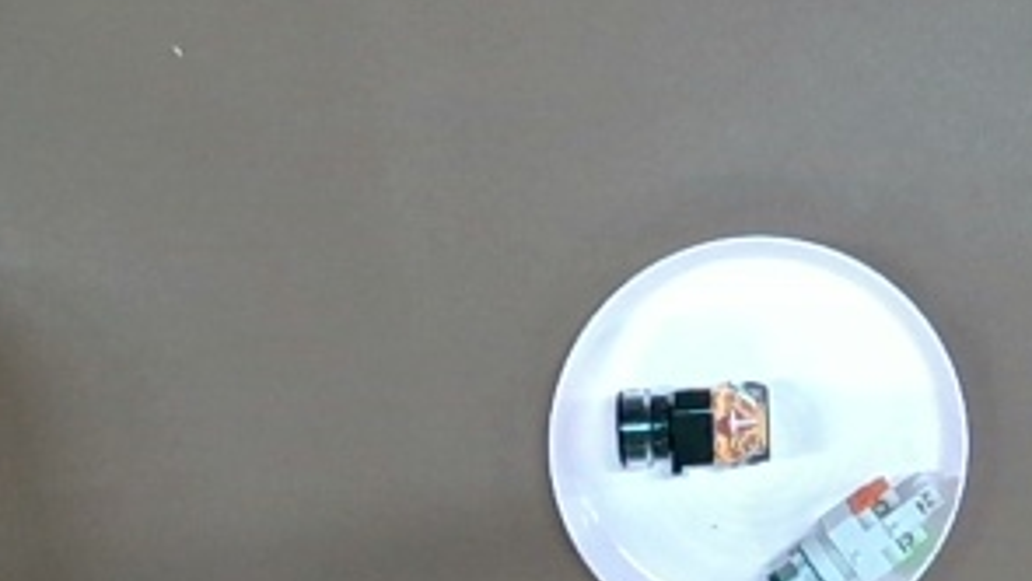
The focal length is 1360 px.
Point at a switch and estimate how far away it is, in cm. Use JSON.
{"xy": [697, 432], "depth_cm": 59.9}
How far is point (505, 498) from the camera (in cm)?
62.6
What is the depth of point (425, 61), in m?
0.60
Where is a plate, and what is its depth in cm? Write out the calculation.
Position in the image: (659, 575)
Opposite edges: (547, 444), (967, 444)
Size in pixels = 967 - 547 = 420 px
Physical size ≈ 18.7 cm
Distance = focal length * physical size / size in pixels = 1360 * 18.7 / 420 = 60.6 cm
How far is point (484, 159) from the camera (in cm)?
60.4
